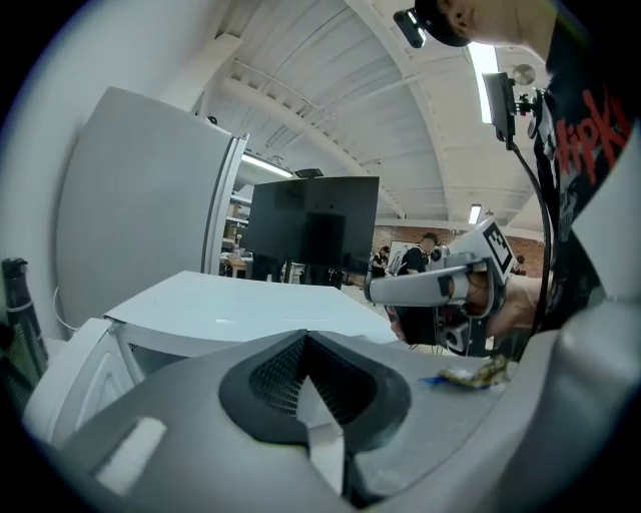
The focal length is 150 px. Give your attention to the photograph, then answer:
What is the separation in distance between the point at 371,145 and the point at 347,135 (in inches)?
16.83

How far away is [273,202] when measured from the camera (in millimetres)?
1324

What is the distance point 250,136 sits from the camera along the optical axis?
2184 mm

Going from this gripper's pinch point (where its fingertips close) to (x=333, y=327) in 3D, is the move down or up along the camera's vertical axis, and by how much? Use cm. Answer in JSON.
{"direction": "down", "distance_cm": 6.3}

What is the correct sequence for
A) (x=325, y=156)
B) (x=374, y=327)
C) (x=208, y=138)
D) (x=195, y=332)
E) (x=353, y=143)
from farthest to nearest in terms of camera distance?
(x=325, y=156) → (x=353, y=143) → (x=208, y=138) → (x=374, y=327) → (x=195, y=332)

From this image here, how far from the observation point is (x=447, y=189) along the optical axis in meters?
2.277

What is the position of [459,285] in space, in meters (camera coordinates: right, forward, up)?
(0.133, 0.115, -0.029)

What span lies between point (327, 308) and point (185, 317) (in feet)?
0.821

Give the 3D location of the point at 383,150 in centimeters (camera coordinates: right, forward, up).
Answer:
(101.4, 211.7, 174.3)

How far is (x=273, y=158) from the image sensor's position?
7.472 ft

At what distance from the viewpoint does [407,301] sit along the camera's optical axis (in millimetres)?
127

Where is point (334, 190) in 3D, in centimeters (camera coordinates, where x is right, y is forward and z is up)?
(9.1, 109.5, 49.3)

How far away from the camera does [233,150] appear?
1.434ft

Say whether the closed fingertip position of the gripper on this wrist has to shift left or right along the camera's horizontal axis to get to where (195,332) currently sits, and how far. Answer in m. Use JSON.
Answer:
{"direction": "left", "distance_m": 0.155}

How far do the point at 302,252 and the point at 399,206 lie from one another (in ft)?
13.293

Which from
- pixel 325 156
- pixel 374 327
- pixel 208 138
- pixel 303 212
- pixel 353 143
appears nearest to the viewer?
pixel 374 327

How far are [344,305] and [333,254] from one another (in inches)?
30.21

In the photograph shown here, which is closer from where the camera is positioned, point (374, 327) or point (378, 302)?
point (378, 302)

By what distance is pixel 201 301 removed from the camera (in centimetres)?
20.7

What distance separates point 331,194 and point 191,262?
98.5 cm

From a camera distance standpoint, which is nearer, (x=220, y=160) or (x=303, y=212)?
(x=220, y=160)

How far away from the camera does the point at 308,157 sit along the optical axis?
2.754 metres

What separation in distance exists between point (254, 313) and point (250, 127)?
3.018 metres

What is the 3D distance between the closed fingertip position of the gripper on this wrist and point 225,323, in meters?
0.157

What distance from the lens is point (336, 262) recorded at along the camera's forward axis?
1.096 meters

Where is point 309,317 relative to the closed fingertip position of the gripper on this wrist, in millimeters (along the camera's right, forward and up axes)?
(-29, 144, -55)

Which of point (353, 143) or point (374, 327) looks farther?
point (353, 143)
